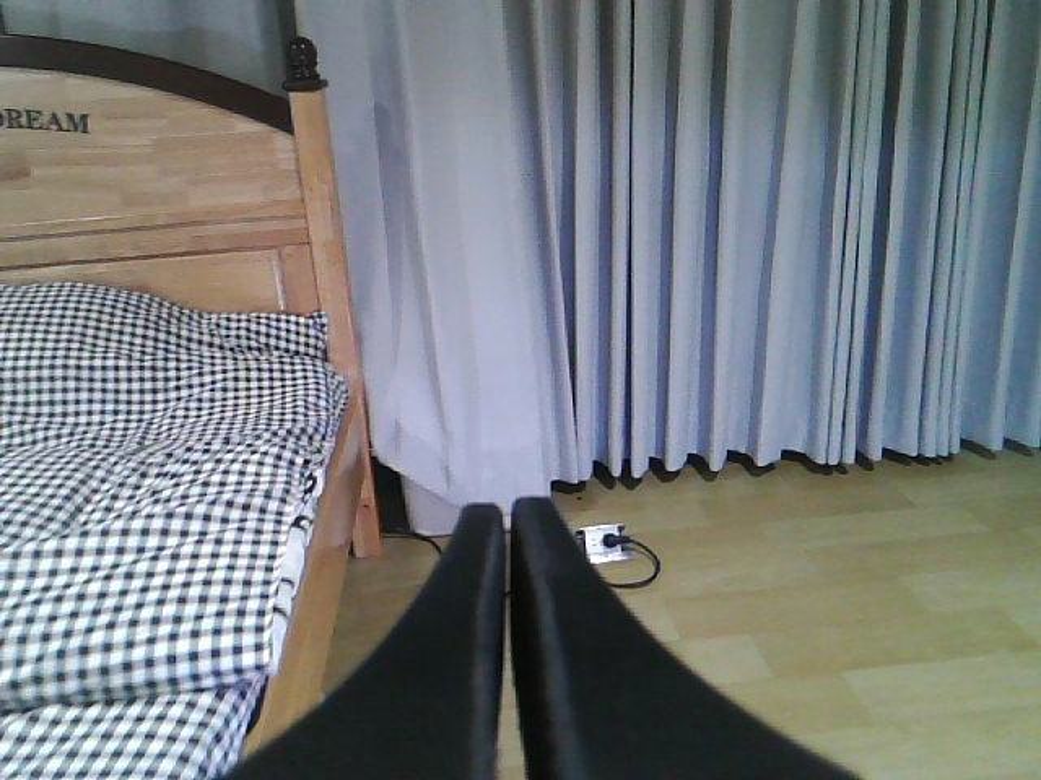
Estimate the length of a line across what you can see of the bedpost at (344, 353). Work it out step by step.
Actual size ~ 111.4 cm
Edge pixels: (297, 38), (375, 553)
Size in pixels = sqrt((375 - 297)**2 + (553 - 38)**2) = 521 px
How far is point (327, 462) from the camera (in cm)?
133.5
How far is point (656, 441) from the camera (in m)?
2.123
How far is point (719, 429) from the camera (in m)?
2.077
